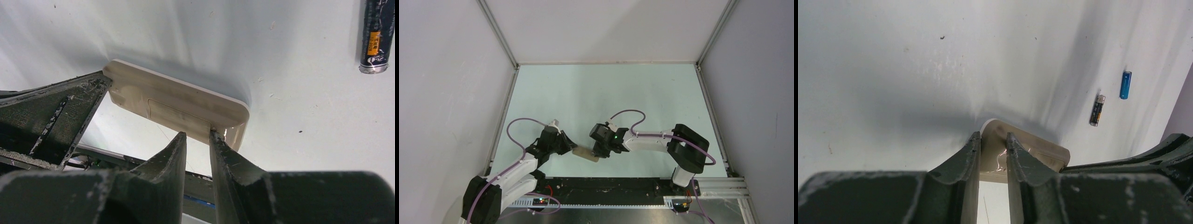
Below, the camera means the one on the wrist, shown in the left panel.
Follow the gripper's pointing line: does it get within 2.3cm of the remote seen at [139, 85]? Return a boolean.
False
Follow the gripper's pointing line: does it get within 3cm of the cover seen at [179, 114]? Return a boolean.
True
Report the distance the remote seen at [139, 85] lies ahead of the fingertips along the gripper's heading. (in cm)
3.7cm along the approach axis.
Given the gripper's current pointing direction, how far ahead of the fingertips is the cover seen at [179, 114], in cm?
1.4cm.
